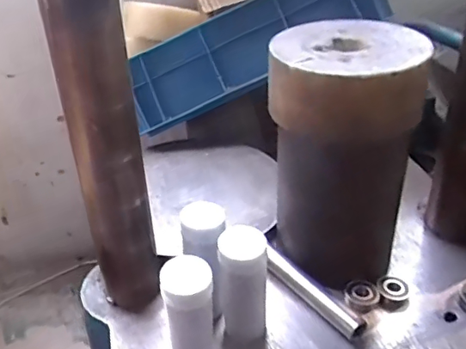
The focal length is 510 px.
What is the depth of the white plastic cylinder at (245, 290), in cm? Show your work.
Opposite edges: (243, 224), (243, 341)
Real size ≈ 11.3 cm
Size in pixels = 341 − 224 = 117 px
Depth = focal length × real size / size in pixels = 510 × 11.3 / 117 = 49.3 cm
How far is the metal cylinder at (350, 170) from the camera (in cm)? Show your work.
Opposite edges: (340, 19), (340, 289)
Real size ≈ 28.9 cm
Size in pixels = 289 − 19 = 270 px
Depth = focal length × real size / size in pixels = 510 × 28.9 / 270 = 54.6 cm
